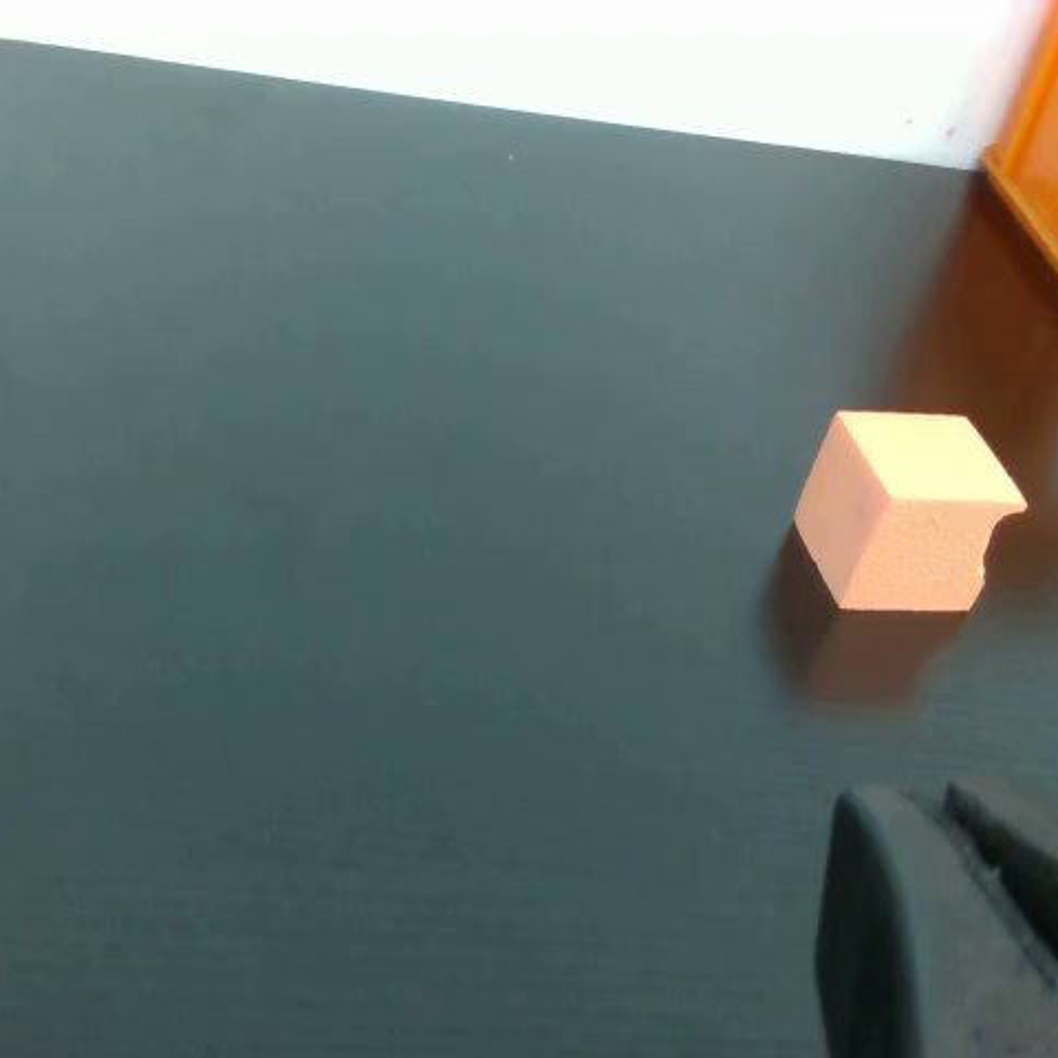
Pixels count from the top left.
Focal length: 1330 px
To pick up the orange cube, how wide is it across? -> about 5.3 cm
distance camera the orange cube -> about 32.2 cm
